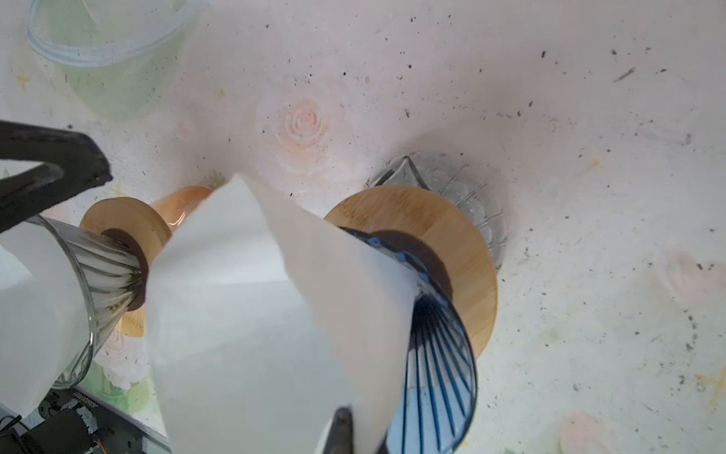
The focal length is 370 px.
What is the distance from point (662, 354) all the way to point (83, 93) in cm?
56.6

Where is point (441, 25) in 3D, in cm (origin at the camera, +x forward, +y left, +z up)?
(25.6, -5.4, 13.1)

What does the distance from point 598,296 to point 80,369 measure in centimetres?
32.6

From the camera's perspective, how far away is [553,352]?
27.5 centimetres

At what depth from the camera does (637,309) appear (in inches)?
9.83

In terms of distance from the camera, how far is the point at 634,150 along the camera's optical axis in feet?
0.763

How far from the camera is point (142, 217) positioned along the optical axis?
25.9cm

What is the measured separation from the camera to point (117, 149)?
392mm

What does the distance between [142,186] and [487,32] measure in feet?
1.175

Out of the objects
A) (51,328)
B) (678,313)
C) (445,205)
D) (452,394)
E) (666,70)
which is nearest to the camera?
(452,394)

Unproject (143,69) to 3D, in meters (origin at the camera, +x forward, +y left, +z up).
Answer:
(0.358, 0.218, 0.146)

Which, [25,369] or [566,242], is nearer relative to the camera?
[25,369]

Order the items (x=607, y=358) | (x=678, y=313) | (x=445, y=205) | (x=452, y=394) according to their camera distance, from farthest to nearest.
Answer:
(x=607, y=358), (x=678, y=313), (x=445, y=205), (x=452, y=394)

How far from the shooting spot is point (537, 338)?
0.906 feet

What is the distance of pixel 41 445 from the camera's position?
0.420 meters

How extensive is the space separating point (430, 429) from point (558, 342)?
175mm

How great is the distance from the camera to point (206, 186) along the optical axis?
1.174 ft

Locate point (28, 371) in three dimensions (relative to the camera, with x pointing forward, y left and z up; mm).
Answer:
(204, 187, -75)

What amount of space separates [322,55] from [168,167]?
0.198 metres

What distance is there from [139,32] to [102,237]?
0.215 m

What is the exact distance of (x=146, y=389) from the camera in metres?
0.454

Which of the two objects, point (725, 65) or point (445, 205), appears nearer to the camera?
point (445, 205)
